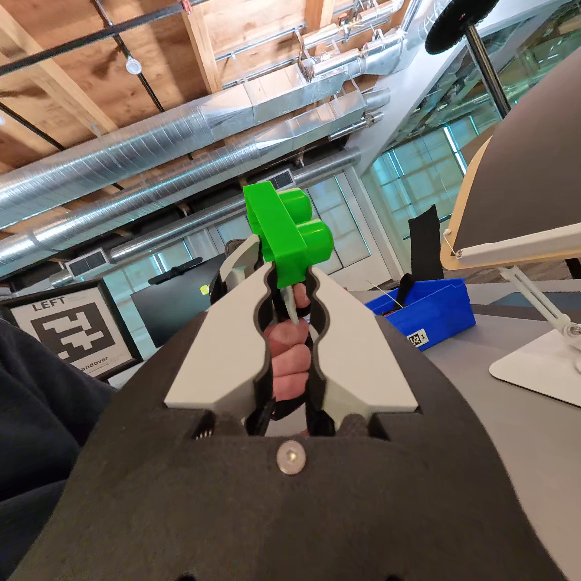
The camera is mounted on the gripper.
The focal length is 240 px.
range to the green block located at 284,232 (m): 0.14
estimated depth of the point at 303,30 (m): 2.72
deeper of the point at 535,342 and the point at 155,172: point at 155,172
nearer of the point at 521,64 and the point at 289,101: point at 289,101
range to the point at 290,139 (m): 3.39
